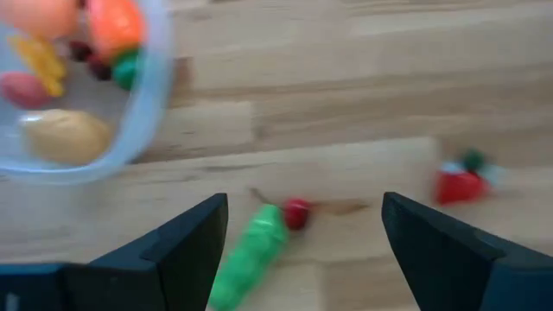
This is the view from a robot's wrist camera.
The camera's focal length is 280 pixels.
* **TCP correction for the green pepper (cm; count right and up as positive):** -3, -8
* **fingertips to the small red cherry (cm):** 10
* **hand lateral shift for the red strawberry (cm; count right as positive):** +11
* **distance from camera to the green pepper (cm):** 20
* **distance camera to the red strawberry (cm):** 19
